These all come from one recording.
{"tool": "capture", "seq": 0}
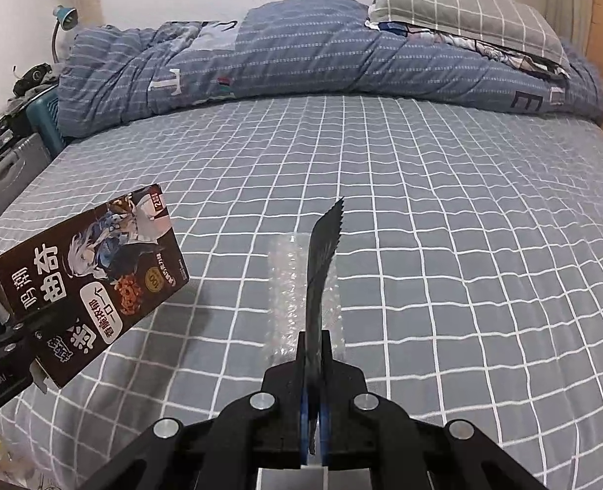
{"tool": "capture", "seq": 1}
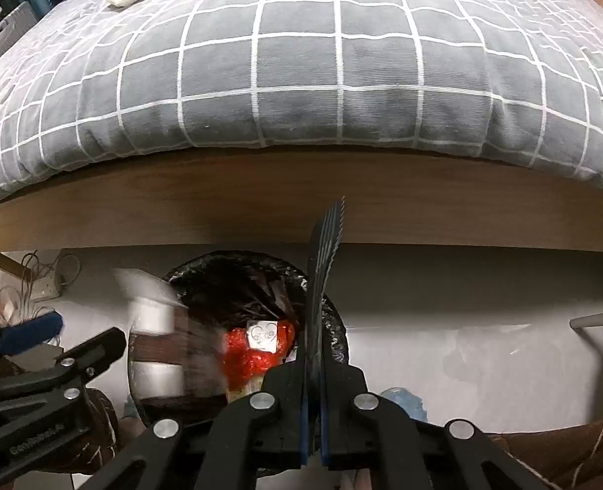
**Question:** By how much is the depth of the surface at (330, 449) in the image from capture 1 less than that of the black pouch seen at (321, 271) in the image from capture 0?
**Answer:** 0.035 metres.

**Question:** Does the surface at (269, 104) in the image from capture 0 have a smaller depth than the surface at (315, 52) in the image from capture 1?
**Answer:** No.

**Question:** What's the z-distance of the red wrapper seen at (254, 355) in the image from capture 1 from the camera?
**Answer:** About 0.520 metres.

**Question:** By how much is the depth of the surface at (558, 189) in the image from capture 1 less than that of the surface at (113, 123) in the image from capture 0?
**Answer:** 0.642 metres.

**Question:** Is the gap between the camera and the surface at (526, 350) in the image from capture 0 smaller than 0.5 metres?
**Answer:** Yes.

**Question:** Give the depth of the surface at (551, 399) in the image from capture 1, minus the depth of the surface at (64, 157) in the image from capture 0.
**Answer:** -0.333 metres.

